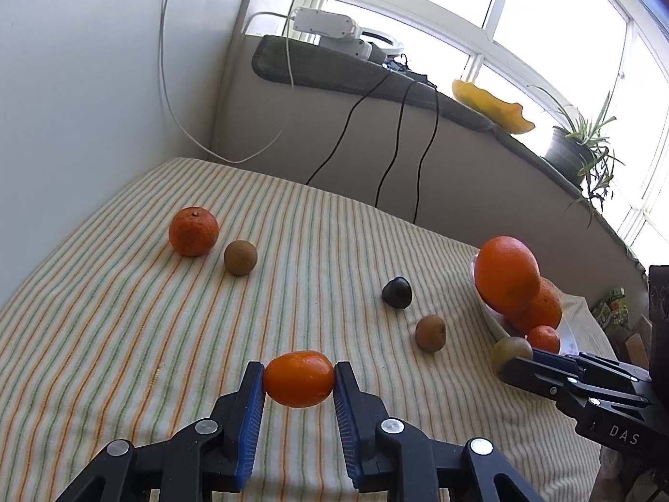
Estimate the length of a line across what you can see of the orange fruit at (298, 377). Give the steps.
True size ≈ 2.2 cm
Endpoints: (295, 351), (302, 408)
Size in pixels = √((302 − 295)² + (408 − 351)²) = 57 px
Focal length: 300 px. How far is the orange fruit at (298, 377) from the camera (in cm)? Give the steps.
Depth = focal length × true size / size in pixels = 300 × 2.2 / 57 = 11.6 cm
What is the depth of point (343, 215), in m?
0.324
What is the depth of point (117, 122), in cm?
20.4
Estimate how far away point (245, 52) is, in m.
0.363
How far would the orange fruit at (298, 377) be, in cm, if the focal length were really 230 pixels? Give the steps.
Depth = focal length × true size / size in pixels = 230 × 2.2 / 57 = 8.9 cm
